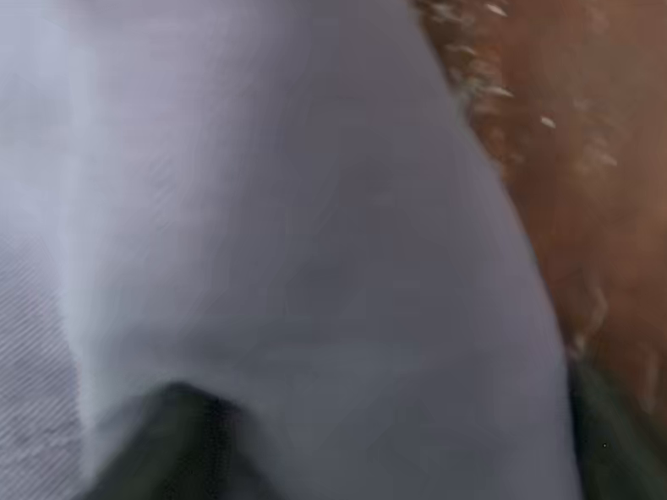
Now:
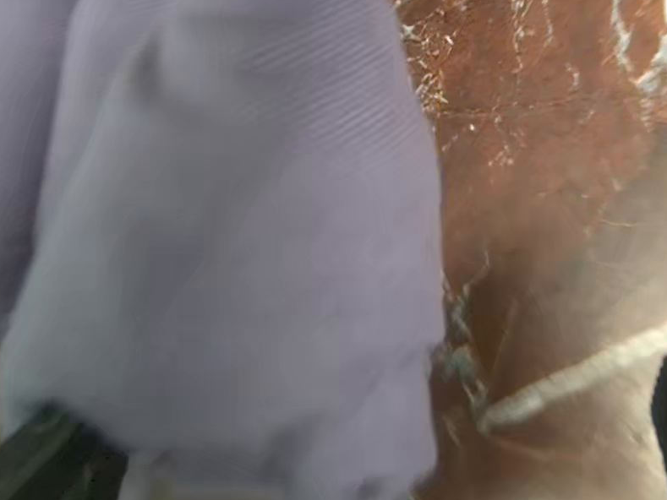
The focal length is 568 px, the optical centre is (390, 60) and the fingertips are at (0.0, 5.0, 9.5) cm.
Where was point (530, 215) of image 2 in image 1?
[654, 233]
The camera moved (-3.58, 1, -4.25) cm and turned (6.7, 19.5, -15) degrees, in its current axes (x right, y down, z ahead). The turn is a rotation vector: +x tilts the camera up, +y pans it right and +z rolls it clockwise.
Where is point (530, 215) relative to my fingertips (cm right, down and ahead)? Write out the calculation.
Same point in image 1: (654, 233)
Lens distortion: small
Without the rotation = (654, 233) rotated by (-6.7, -19.5, 15) degrees = (394, 328)
Parallax in x = 394 − 530 = -136 px
Pixels from centre = 394 − 390 = 4 px
Depth = (focal length × move right − pixels from centre × move ahead) / parallax = (568 × (-3.58) − 4 × (-4.25)) / (-136) = (-2033.44 − (-17)) / (-136) = -2016.44 / (-136) = 14.8 cm
Right of the camera ≈ 3.7 cm
Down from the camera ≈ 3.8 cm
From the fingertips = (right, down, depth) − fingertips = (3.7, 3.8, 14.8) − (0.0, 5.0, 9.5) = (3.7, -1.2, 5.3) cm
If I closed now, would that point be between the fingertips? no
